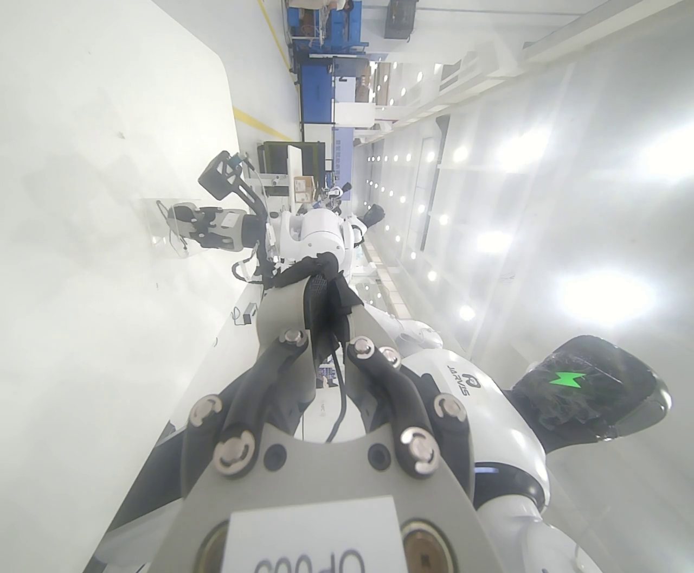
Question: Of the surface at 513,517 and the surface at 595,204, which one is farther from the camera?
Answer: surface at 595,204

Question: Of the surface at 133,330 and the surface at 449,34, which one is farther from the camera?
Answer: surface at 449,34

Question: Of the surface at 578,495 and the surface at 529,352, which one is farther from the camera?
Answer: surface at 529,352

